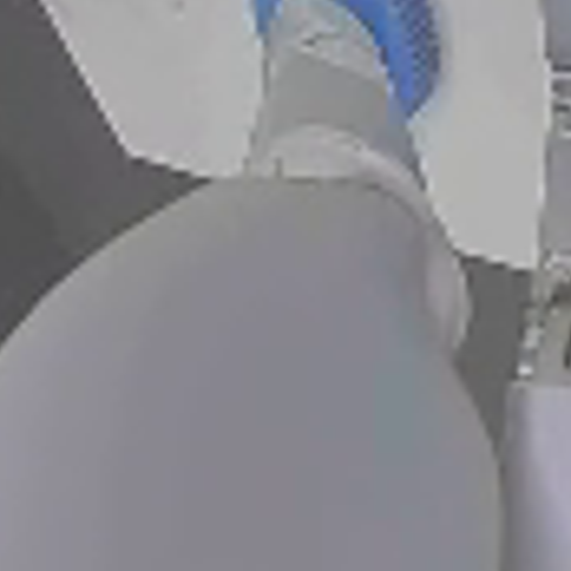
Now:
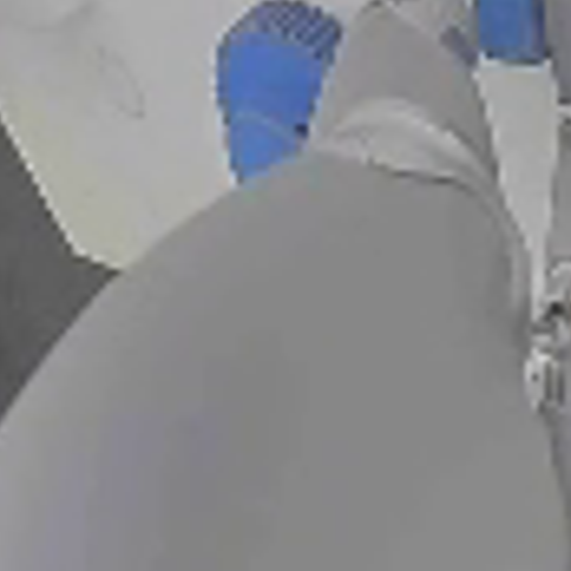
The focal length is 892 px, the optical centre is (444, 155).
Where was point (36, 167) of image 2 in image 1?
[87, 68]
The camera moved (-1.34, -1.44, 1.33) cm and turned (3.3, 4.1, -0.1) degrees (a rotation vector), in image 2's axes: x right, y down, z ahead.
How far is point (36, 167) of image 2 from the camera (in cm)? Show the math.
Match in image 1: (87, 68)
Lens distortion: too large to triangulate
Depth by eye ~ 36.9 cm
